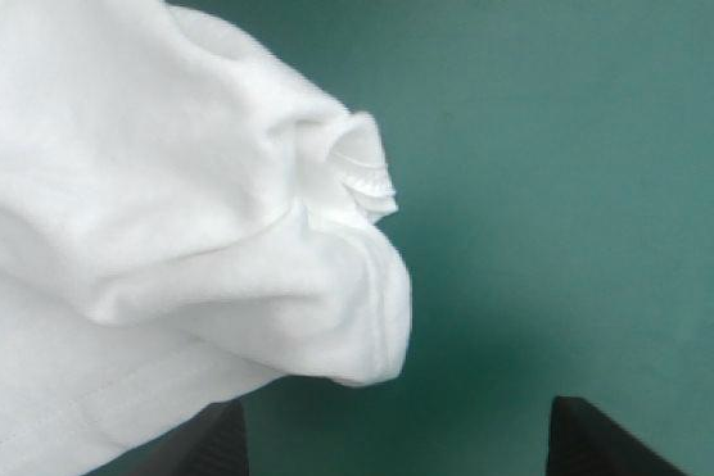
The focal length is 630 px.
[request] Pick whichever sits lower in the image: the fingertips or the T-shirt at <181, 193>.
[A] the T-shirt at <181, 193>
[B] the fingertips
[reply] B
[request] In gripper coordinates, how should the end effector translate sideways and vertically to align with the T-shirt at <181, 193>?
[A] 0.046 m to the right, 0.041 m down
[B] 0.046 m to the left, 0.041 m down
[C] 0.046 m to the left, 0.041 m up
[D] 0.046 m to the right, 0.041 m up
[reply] C
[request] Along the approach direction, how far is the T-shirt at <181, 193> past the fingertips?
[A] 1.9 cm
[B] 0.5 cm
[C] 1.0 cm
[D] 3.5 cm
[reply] D
